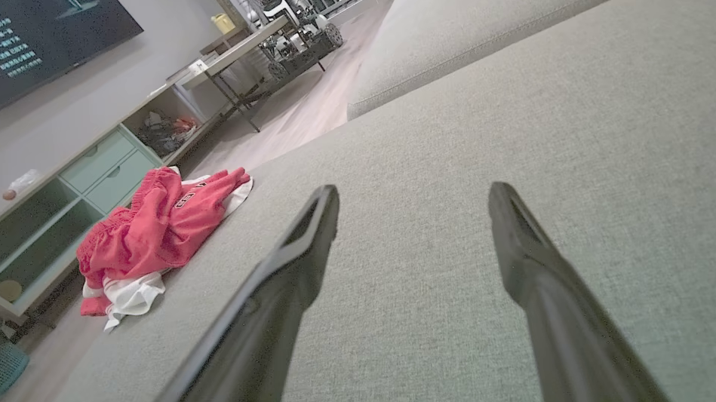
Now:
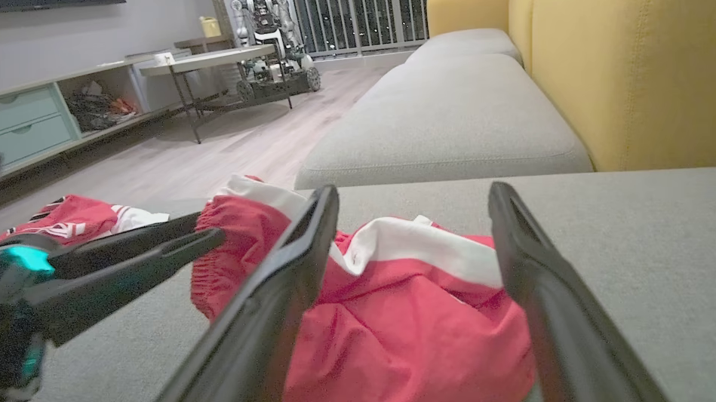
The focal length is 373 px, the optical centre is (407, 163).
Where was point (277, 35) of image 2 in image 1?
[284, 5]
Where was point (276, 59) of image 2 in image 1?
[292, 29]
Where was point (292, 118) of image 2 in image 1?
[328, 79]
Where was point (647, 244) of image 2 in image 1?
[704, 22]
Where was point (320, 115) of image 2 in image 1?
[352, 66]
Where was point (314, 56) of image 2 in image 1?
[326, 13]
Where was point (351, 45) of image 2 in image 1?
out of view
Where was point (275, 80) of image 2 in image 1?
[300, 50]
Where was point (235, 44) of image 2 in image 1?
[251, 30]
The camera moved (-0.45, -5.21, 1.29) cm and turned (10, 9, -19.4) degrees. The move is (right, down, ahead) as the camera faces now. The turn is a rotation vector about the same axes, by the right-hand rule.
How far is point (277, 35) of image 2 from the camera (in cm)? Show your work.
Match in image 1: (284, 5)
Lens distortion: small
With the camera's turn undone = (284, 5) rotated by (-10, -9, 19.4) degrees = (276, 30)
Shift in y = 30 − 35 = -5 px, too small to triangulate
Estimated depth ≈ 297.3 cm
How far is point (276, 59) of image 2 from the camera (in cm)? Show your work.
Match in image 1: (292, 29)
Lens distortion: small
With the camera's turn undone = (292, 29) rotated by (-10, -9, 19.4) degrees = (275, 53)
Shift in y = 53 − 59 = -6 px, too small to triangulate
Estimated depth ≈ 306.6 cm
